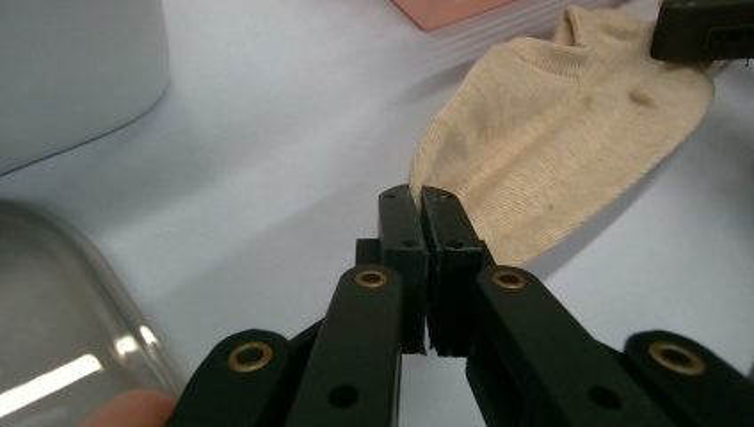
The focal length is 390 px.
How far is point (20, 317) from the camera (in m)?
0.094
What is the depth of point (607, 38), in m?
0.176
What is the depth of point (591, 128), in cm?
16.1
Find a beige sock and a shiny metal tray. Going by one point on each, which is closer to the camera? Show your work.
Beige sock: at (569, 111), depth ≈ 16.4 cm
Shiny metal tray: at (82, 353), depth ≈ 9.3 cm
Depths: 9.3 < 16.4
Answer: shiny metal tray
